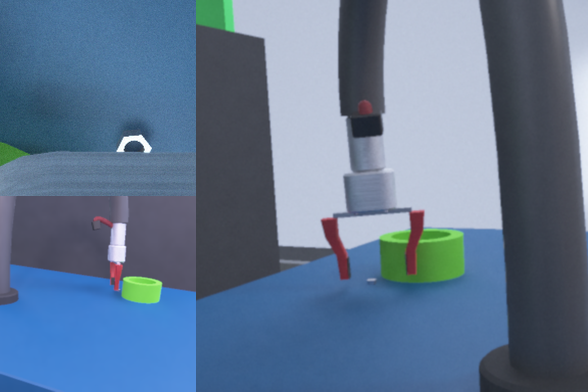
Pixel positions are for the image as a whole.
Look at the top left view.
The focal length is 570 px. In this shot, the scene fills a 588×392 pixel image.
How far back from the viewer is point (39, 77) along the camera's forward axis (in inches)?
7.14

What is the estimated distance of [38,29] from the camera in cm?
17.6

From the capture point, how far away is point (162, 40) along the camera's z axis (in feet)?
0.582

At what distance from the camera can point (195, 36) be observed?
177mm

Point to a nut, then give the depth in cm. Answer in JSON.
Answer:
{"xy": [133, 137], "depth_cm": 18.3}

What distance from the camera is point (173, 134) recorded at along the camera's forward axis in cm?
18.9

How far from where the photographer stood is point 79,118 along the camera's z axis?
18.6cm
